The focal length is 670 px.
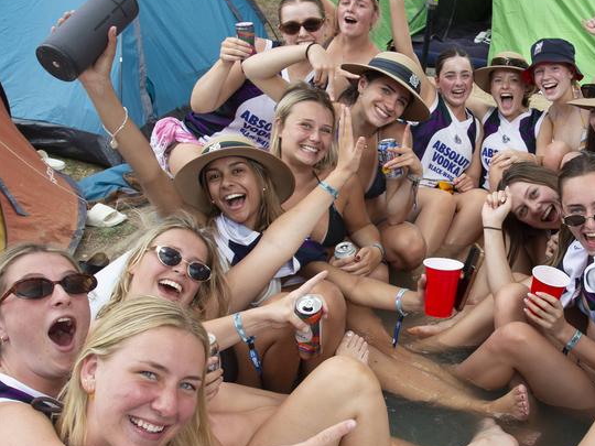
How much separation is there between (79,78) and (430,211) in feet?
6.48

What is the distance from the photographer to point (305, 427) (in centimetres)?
233

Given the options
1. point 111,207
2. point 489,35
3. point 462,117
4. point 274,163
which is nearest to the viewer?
point 274,163

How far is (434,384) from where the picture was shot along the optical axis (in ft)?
10.6

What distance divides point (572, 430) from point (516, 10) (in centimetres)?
562

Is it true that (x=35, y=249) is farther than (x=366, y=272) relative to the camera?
No

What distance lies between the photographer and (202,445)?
194 centimetres

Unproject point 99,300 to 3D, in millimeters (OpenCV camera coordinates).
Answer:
(-721, 287, 2851)

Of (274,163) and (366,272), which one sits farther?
(366,272)

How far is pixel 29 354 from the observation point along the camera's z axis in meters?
2.11

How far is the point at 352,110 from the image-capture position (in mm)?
3793

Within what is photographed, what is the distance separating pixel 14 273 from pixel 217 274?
0.65 meters

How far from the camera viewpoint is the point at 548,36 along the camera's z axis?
7.13 m

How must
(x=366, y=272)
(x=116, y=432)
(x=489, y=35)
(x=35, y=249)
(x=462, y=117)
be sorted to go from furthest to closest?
1. (x=489, y=35)
2. (x=462, y=117)
3. (x=366, y=272)
4. (x=35, y=249)
5. (x=116, y=432)

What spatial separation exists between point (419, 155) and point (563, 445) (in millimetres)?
2100

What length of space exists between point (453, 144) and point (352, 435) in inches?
93.3

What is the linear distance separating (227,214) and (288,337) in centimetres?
58

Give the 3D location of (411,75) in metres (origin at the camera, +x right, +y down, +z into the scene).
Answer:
(0.62, -0.81, 3.63)

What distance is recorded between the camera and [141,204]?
5384mm

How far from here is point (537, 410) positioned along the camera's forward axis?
9.55 feet

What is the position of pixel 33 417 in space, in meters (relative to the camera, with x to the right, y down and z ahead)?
(-0.56, 0.43, 1.71)

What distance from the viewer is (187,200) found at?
3099 mm

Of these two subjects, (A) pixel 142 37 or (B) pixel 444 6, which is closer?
(A) pixel 142 37
